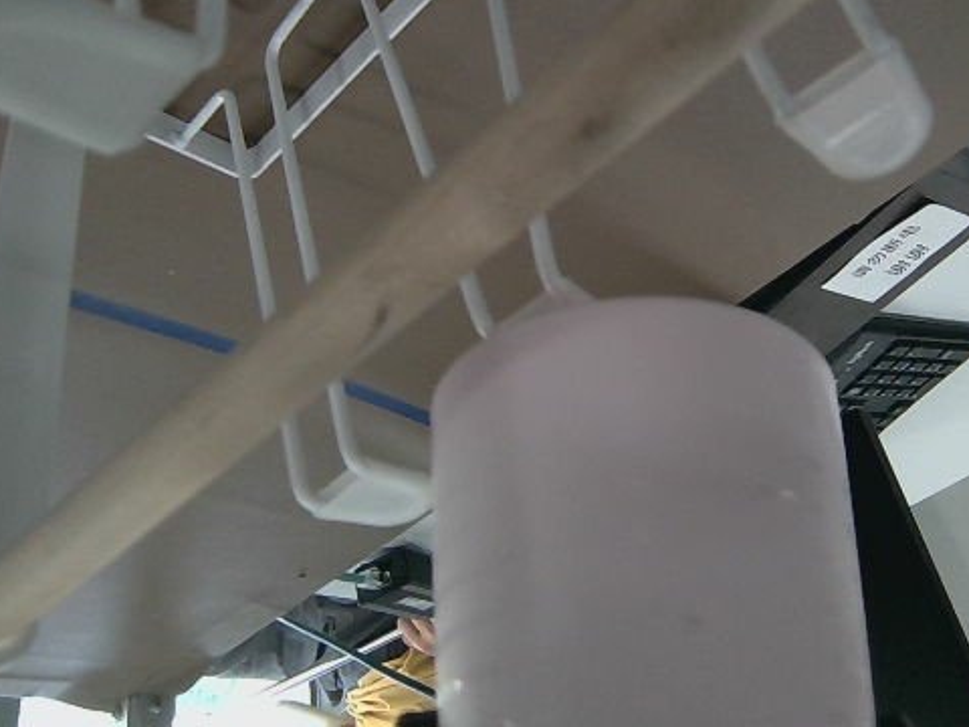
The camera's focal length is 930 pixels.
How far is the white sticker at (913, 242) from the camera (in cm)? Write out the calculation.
Real span ≈ 7.9 cm
Endpoints: (845, 294), (956, 210)
Span in pixels = √((956 - 845)² + (294 - 210)²) = 139 px
Depth = focal length · real span / span in pixels = 930 · 7.9 / 139 = 52.9 cm
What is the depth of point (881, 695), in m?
0.46
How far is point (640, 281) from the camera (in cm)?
43.9
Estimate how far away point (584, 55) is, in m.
0.11
